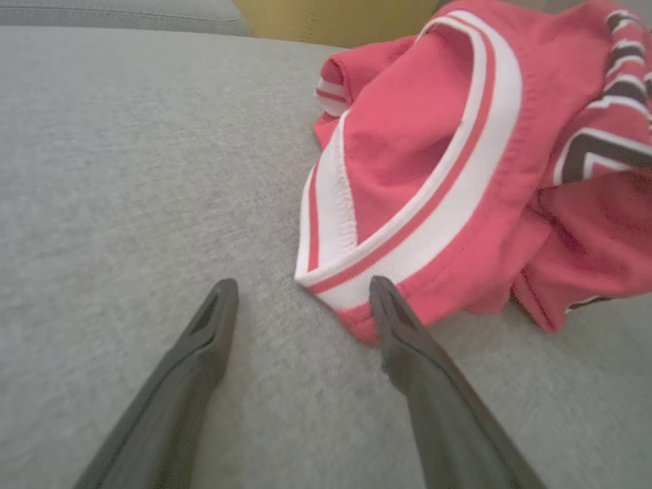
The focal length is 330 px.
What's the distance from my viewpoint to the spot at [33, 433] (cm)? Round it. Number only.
6
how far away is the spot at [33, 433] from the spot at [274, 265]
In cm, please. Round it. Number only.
8
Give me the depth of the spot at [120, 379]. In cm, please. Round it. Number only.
8
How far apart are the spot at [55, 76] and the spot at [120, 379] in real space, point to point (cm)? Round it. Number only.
16
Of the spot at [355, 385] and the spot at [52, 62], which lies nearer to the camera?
spot at [355, 385]
